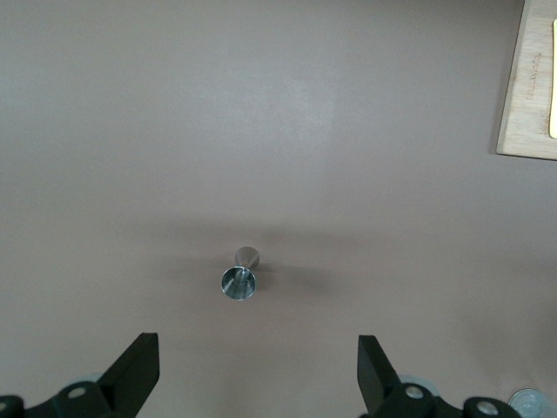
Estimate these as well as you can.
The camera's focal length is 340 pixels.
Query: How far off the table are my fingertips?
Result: 15.7 inches
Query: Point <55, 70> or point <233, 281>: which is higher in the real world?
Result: point <233, 281>
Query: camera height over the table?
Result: 21.7 inches
